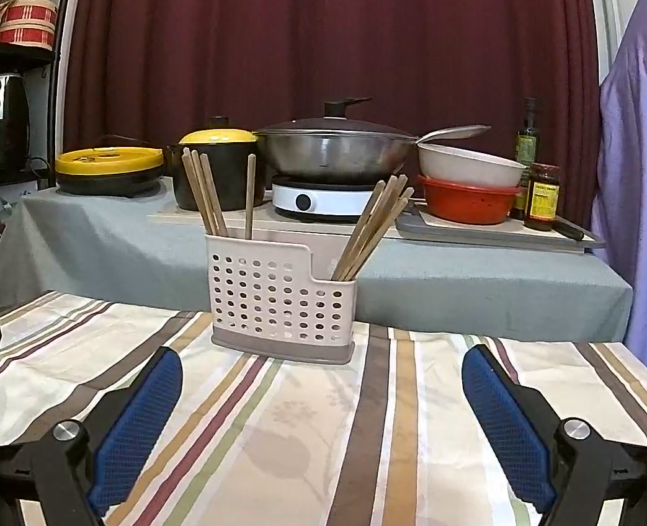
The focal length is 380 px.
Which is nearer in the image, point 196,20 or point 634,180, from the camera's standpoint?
point 634,180

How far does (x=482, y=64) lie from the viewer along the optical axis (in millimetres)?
921

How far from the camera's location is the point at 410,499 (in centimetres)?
25.0

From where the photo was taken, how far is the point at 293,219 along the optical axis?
0.710 metres

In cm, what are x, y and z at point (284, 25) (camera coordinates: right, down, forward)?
(-11.9, -71.7, 99.6)

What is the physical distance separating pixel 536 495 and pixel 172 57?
133.1 centimetres

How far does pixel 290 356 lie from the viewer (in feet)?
1.508

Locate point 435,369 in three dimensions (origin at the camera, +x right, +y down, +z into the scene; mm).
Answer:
(137, 131, 442)

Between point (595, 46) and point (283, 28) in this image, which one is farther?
point (283, 28)

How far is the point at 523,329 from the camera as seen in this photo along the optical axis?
56.0 centimetres

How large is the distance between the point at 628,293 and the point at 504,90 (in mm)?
700

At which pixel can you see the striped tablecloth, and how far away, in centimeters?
(353,469), 28.6 centimeters

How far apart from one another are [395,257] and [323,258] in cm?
19.0

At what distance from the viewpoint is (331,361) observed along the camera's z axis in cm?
45.4

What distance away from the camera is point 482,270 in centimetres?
57.0

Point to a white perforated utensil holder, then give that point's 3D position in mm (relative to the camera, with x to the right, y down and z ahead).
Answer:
(282,298), at (-48, 42, 443)

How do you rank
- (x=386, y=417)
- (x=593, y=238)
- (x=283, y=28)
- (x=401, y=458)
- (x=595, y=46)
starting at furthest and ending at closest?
(x=283, y=28) → (x=595, y=46) → (x=593, y=238) → (x=386, y=417) → (x=401, y=458)

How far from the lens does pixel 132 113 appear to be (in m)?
1.135

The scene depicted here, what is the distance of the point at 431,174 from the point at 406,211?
0.322ft
